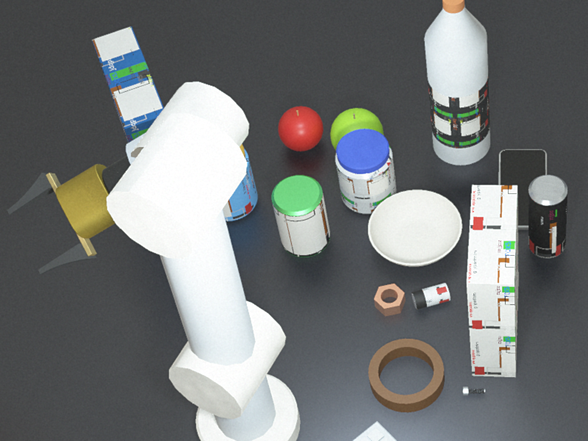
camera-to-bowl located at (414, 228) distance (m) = 2.09
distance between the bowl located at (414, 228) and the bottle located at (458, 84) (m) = 0.23
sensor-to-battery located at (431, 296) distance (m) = 1.99
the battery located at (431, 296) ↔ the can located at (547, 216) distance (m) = 0.20
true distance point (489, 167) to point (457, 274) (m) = 0.20
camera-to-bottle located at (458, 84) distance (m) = 2.02
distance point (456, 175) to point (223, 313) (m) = 0.63
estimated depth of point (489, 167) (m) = 2.15
